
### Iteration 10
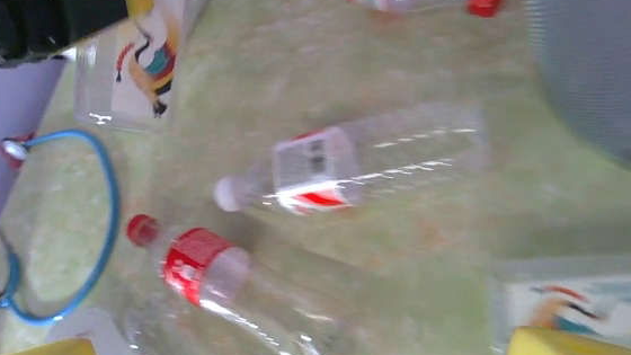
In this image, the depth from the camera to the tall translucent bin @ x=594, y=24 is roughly 7.0 inches.

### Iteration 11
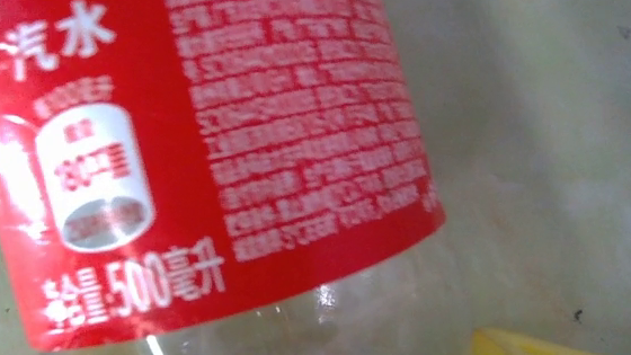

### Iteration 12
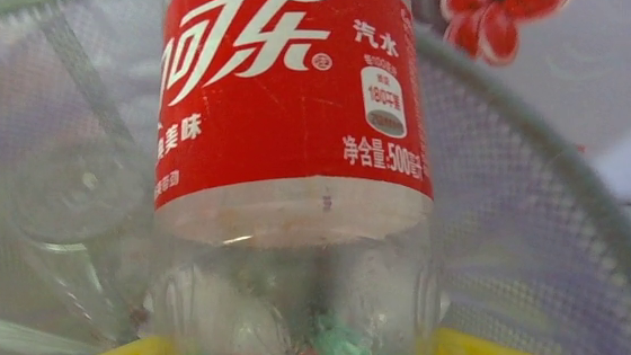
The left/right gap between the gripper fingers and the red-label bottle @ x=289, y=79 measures 0.1 inches to the left.
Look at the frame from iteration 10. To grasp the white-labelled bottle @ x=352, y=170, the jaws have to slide right.
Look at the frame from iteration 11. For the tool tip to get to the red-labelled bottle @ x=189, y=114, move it 0.5 inches to the left, 2.4 inches up and 1.1 inches back.
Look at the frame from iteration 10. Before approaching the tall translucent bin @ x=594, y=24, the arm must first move 4.8 inches to the right and 2.2 inches up.
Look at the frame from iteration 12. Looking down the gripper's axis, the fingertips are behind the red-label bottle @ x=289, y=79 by 0.3 inches.
